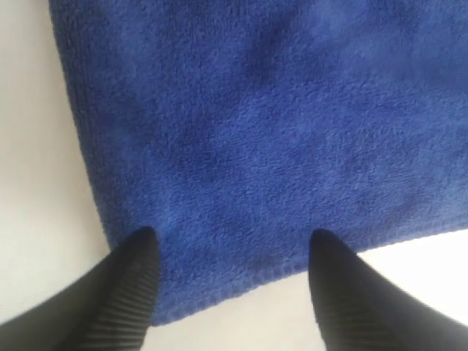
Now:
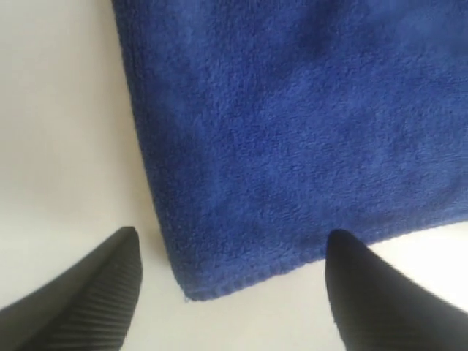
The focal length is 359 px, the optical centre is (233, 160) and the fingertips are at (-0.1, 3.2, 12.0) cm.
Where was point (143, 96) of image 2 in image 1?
[88, 132]
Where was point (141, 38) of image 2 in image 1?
[83, 76]
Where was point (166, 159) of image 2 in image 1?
[113, 191]
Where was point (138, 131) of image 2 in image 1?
[86, 165]
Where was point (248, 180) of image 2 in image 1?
[201, 206]
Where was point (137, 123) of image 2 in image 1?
[84, 157]
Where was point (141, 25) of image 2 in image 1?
[83, 63]
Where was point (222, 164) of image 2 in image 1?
[173, 191]
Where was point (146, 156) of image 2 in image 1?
[94, 189]
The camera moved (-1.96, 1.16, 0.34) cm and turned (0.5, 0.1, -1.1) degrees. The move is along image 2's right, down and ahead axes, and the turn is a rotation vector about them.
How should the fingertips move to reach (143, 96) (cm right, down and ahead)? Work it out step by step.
In image 1: (88, 132)
Lens distortion: small
With the camera's turn undone = (88, 132) rotated by (-0.5, -0.1, 1.1) degrees = (88, 132)
Shift in x = 88 - 143 = -55 px
Pixels from centre = 88 - 233 = -145 px
Depth = (focal length * move right - pixels from centre * move ahead) / shift = (359 * (-1.96) - (-145) * 0.34) / (-55) = (-703.64 - (-49.3)) / (-55) = -654.34 / (-55) = 11.9 cm
Right of the camera = (x - centre x) * depth / focal length = (143 - 233) * 11.9 / 359 = -3.0 cm
Down from the camera = (y - centre y) * depth / focal length = (96 - 160) * 11.9 / 359 = -2.1 cm
Offset = (right, down, depth) - fingertips = (-3.0, -2.1, 11.9) - (-0.1, 3.2, 12.0) = (-2.9, -5.3, -0.1) cm
Between the fingers? no
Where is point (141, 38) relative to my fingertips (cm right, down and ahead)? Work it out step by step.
In image 1: (83, 76)
Lens distortion: small
With the camera's turn undone = (83, 76) rotated by (-0.5, -0.1, 1.1) degrees = (84, 76)
Shift in x = 84 - 141 = -57 px
Pixels from centre = 84 - 233 = -149 px
Depth = (focal length * move right - pixels from centre * move ahead) / shift = (359 * (-1.96) - (-149) * 0.34) / (-57) = (-703.64 - (-50.66)) / (-57) = -652.98 / (-57) = 11.5 cm
Right of the camera = (x - centre x) * depth / focal length = (141 - 233) * 11.5 / 359 = -2.9 cm
Down from the camera = (y - centre y) * depth / focal length = (38 - 160) * 11.5 / 359 = -3.9 cm
Offset = (right, down, depth) - fingertips = (-2.9, -3.9, 11.5) - (-0.1, 3.2, 12.0) = (-2.8, -7.1, -0.5) cm
Between the fingers? no
